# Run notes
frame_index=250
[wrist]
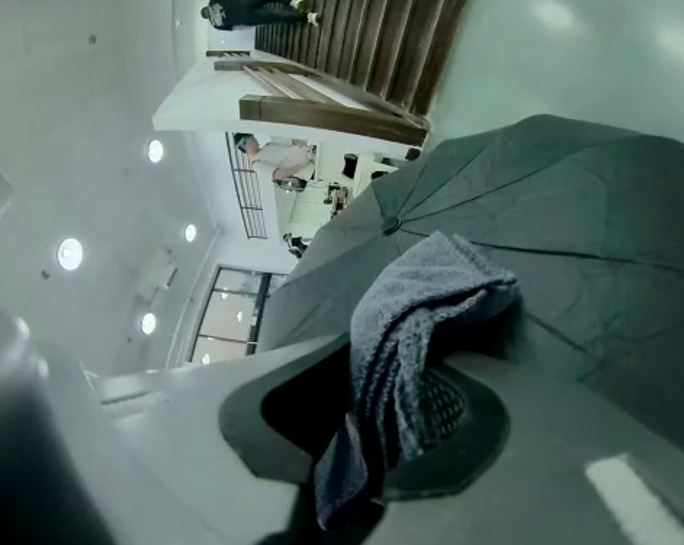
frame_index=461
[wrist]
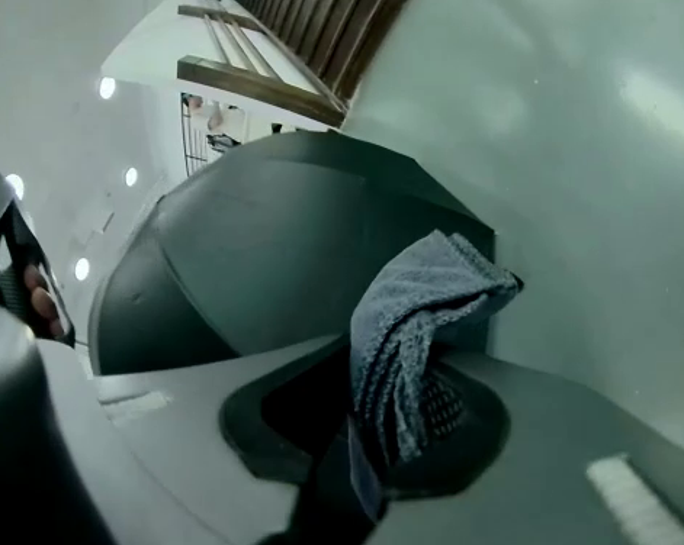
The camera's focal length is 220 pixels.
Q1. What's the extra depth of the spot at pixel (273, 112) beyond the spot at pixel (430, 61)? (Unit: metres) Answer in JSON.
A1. {"value_m": 0.83}

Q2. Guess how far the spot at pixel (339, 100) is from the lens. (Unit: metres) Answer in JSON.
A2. {"value_m": 1.30}

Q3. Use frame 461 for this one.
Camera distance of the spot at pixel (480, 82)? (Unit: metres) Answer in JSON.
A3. {"value_m": 0.31}

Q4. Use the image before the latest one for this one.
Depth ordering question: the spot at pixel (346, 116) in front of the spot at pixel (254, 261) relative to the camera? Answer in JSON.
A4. {"value": true}

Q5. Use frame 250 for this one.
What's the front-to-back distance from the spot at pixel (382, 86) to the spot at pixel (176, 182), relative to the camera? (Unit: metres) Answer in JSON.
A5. {"value_m": 4.04}

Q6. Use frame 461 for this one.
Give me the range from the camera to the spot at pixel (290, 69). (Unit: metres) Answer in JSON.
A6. {"value_m": 1.50}

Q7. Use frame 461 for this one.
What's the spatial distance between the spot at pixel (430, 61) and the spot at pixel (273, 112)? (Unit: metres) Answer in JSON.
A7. {"value_m": 1.24}

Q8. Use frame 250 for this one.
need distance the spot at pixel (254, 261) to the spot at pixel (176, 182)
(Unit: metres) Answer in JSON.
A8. {"value_m": 3.66}

